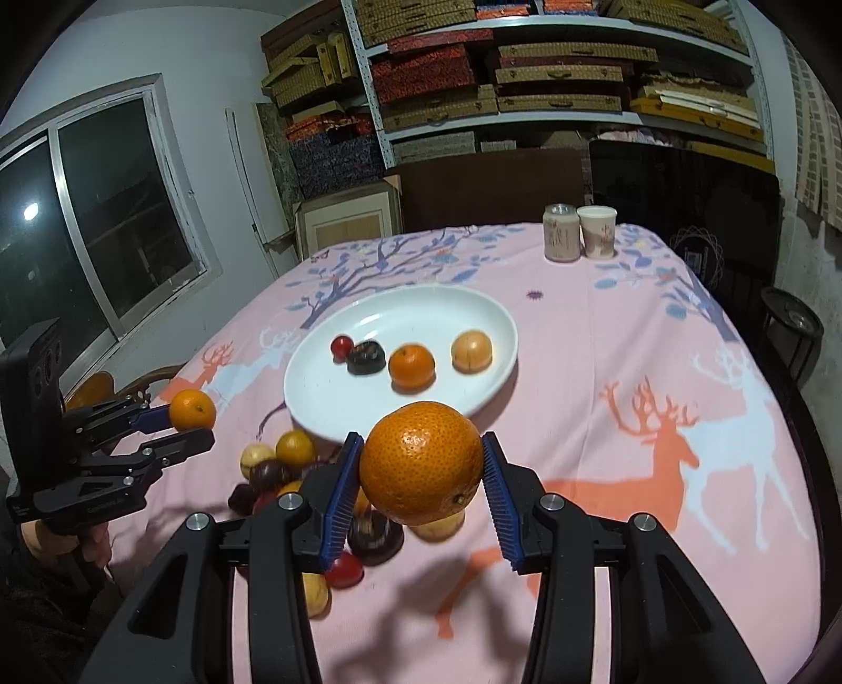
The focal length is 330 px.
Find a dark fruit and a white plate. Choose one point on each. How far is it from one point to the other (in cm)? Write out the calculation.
Dark fruit: at (367, 359), depth: about 34.8 cm
White plate: at (331, 402), depth: about 33.1 cm
Offset across the image: about 5.8 cm
Depth offset = 34.8 - 33.1 = 1.7 cm
Straight-line distance = sqrt(offset across the image^2 + depth offset^2) = sqrt(5.8^2 + 1.7^2) = 6.0 cm
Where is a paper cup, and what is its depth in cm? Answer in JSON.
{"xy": [598, 219], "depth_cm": 44.0}
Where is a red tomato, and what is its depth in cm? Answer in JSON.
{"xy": [346, 573], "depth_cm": 17.5}
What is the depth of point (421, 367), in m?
0.307
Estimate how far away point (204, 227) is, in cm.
118.1
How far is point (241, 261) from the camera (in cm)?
140.8
